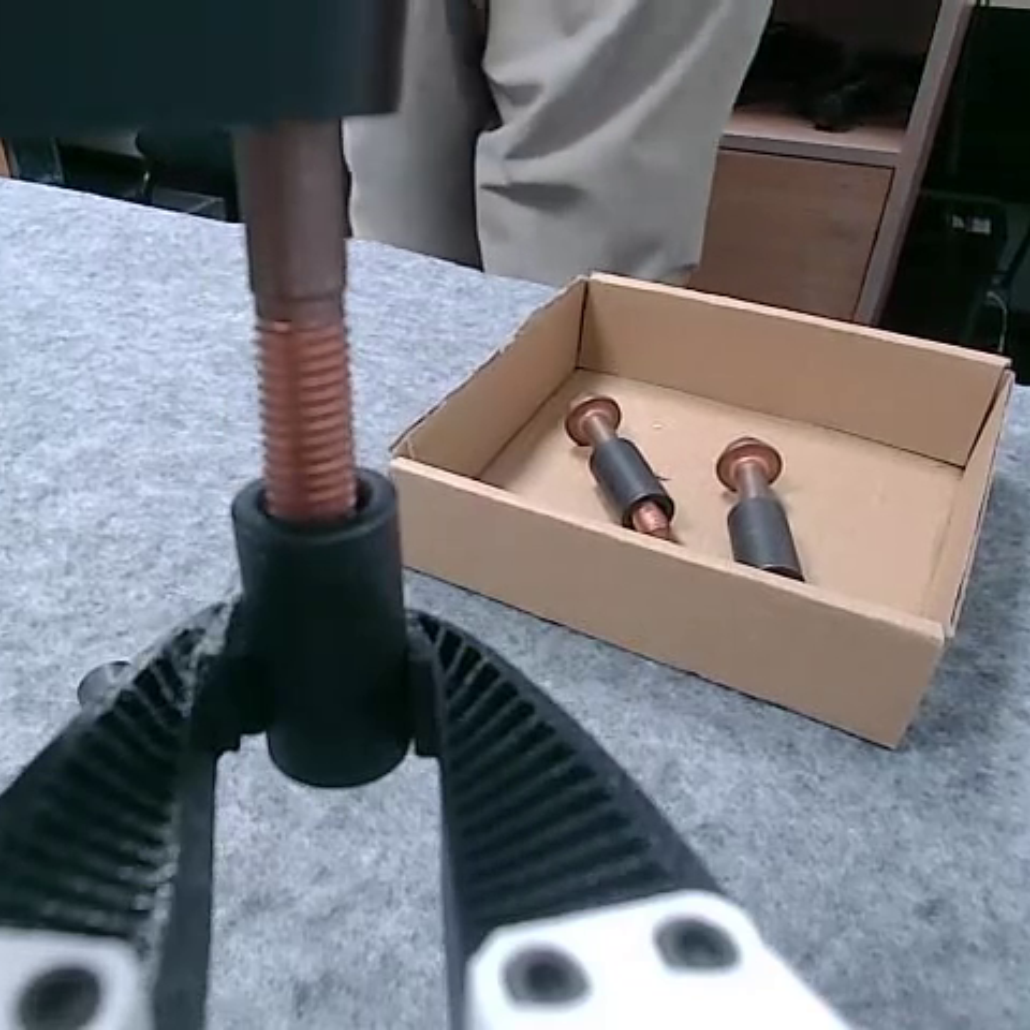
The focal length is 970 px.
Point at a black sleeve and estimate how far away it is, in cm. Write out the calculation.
Location: (322, 631)
Edge pixels: (231, 638), (406, 624)
Size in the image = sqrt((406 - 231)^2 + (638 - 624)^2) = 176 px
Physical size: about 2.2 cm
Depth = focal length * physical size / size in the image = 970 * 2.2 / 176 = 12.1 cm
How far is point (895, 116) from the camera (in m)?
0.98
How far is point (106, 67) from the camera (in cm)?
7.8
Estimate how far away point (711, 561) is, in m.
0.24
